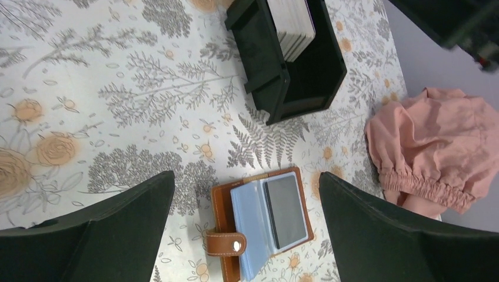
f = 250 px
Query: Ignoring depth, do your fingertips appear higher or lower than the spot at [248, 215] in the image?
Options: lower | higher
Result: higher
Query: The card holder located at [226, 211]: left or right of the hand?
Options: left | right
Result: left
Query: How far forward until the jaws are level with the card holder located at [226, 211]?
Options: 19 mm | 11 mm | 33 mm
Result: 33 mm
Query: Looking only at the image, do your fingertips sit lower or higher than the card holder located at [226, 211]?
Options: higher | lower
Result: higher
